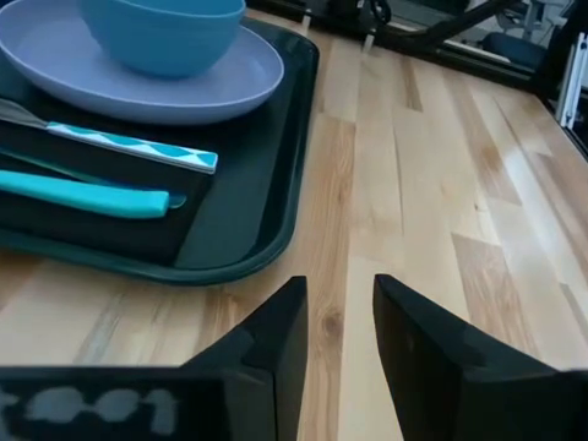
(1) With 20cm more along my pointing direction, would I still be short of the flat black rectangle at 63,221?
(A) Yes
(B) No
Solution: (B) No
(2) Need to know: does aligning with the flat black rectangle at 63,221 require a leftward move of the jaws?
(A) Yes
(B) No
Solution: (A) Yes
